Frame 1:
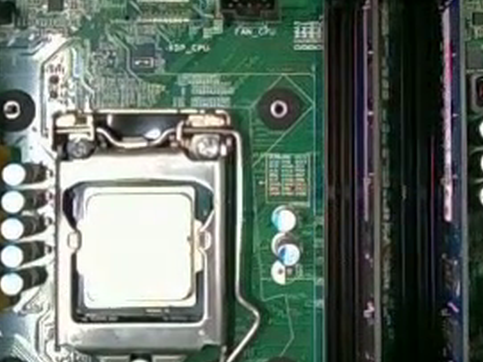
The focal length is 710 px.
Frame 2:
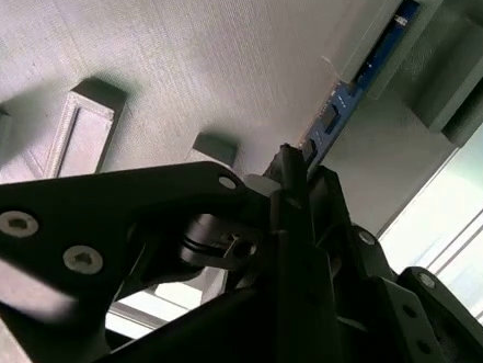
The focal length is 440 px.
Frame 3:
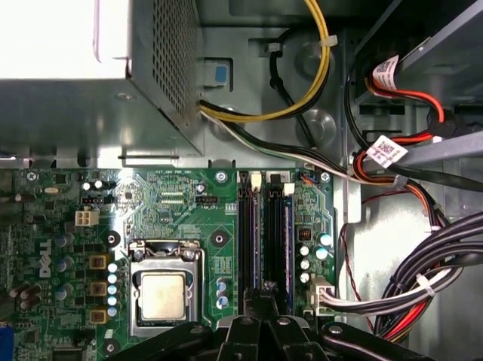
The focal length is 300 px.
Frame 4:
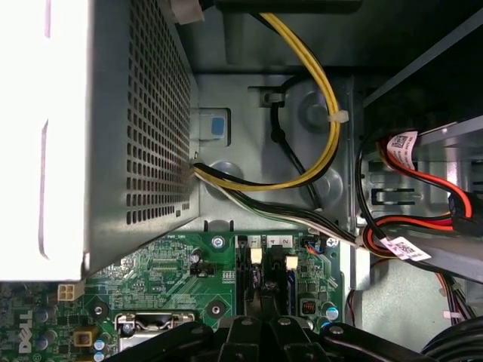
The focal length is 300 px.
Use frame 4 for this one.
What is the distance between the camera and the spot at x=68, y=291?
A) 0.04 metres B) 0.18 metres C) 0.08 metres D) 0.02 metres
B

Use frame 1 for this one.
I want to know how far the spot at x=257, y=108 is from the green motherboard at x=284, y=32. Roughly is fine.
0.02 metres

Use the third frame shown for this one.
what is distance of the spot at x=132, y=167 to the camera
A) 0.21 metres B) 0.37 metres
A

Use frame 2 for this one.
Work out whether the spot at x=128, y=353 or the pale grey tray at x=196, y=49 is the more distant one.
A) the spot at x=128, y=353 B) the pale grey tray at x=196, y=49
B

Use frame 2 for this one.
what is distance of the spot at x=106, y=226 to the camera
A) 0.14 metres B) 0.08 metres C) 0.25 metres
B

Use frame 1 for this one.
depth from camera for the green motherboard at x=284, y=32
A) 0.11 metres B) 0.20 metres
B

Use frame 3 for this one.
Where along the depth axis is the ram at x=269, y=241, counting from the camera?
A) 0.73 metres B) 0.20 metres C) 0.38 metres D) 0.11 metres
B

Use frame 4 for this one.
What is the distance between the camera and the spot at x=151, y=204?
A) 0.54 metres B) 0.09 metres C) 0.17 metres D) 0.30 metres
B

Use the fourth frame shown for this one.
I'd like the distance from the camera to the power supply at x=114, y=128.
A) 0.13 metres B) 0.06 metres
B

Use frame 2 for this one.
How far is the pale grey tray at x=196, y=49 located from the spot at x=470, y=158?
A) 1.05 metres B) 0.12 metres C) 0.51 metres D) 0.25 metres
B

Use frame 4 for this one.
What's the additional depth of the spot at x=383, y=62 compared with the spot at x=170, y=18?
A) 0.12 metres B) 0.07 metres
B

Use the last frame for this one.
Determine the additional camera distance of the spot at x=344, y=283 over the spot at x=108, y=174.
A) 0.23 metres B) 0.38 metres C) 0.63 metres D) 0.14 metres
D

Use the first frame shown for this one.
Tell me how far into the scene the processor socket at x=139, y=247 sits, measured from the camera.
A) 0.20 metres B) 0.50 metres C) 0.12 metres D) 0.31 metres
A

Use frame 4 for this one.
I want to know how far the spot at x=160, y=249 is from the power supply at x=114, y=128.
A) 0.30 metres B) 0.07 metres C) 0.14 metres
C

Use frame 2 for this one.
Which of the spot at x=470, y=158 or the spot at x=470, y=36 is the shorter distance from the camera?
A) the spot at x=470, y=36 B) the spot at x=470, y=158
A

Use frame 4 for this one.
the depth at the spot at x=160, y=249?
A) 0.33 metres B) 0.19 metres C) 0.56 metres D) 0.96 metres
B

